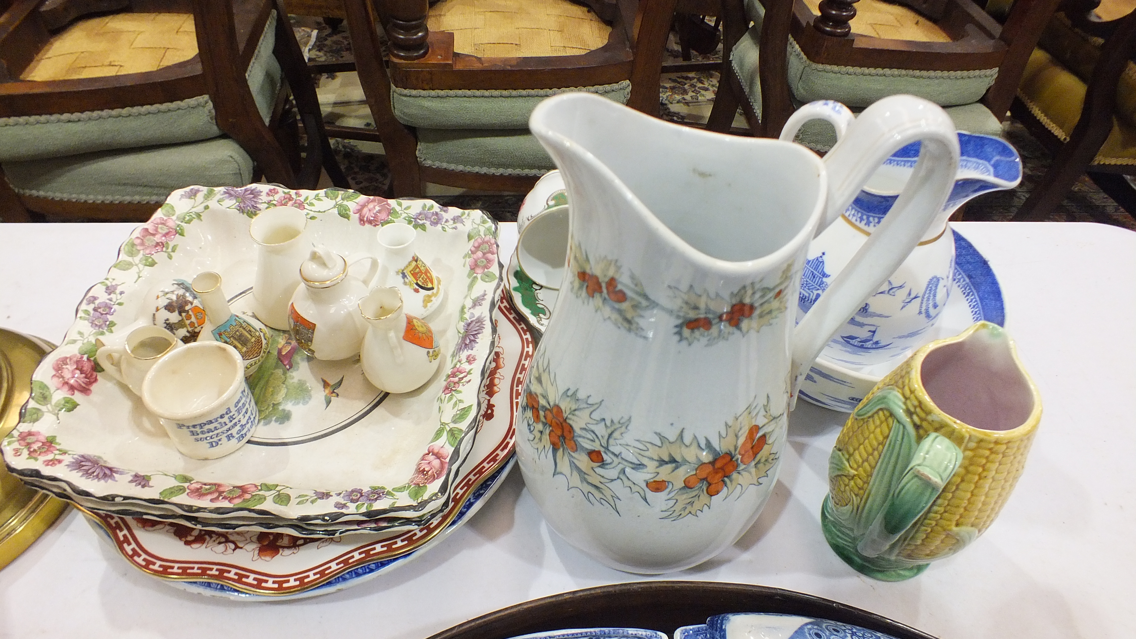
Input: Give the depth of the blue and white plate at column 950, row 323 relative to the camera. Report lengths in m. No need to be exact.
Output: Roughly 0.56 m.
